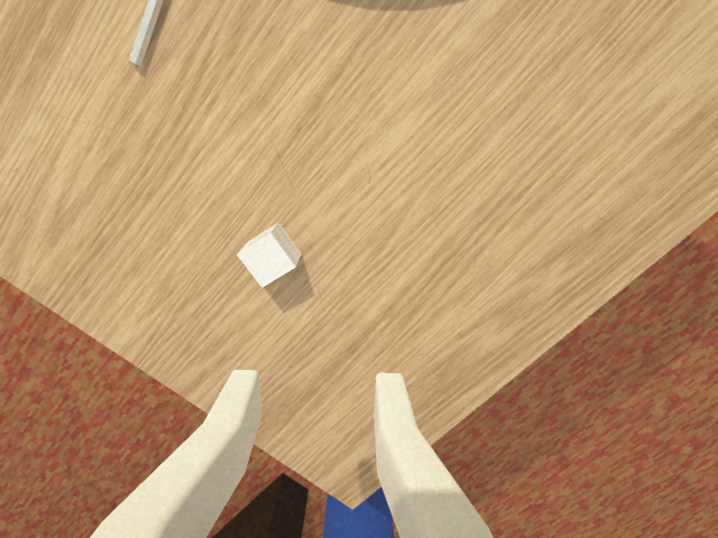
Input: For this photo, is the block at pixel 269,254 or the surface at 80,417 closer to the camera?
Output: That would be the block at pixel 269,254.
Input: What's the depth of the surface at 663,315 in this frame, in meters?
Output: Somewhere near 1.281 meters.
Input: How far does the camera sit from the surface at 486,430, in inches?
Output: That's 56.9 inches.
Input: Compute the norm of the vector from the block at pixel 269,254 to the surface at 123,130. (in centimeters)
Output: approx 10.4 centimeters
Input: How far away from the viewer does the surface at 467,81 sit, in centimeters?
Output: The depth is 22.4 centimeters.
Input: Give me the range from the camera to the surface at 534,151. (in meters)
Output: Depth: 0.236 meters.
